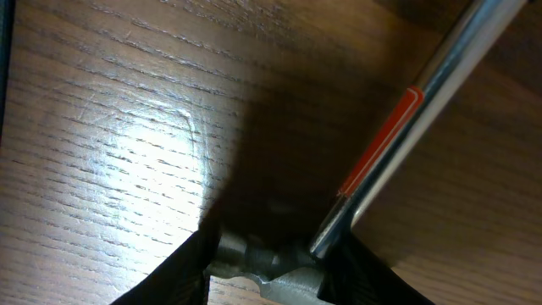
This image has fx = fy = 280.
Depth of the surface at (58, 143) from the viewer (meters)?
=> 0.085
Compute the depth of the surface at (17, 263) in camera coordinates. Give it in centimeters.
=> 10.1
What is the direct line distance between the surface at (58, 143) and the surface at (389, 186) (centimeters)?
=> 10.7
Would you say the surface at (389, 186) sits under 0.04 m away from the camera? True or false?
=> False.
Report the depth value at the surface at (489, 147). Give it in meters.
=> 0.086
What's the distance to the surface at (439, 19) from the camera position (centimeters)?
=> 7.4
